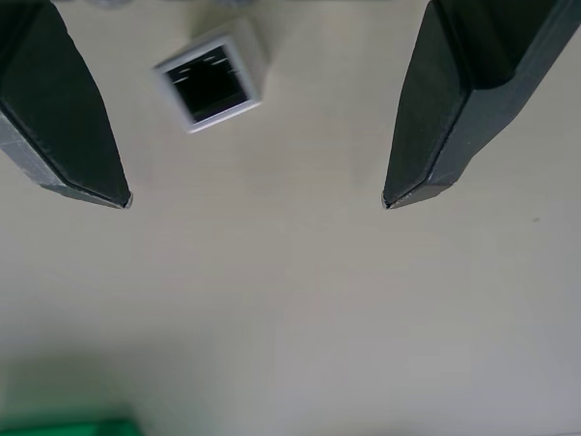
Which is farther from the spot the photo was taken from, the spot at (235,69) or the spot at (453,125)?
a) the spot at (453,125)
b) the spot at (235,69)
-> b
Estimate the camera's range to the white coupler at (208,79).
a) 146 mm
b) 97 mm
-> b
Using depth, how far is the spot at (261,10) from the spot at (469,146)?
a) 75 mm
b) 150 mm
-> a
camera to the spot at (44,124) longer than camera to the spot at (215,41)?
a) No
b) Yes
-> a
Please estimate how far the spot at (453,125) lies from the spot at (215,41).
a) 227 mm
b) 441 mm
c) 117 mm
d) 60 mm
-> d
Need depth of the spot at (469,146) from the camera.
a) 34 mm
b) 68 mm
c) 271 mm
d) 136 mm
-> b
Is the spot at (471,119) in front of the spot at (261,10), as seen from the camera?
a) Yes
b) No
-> a
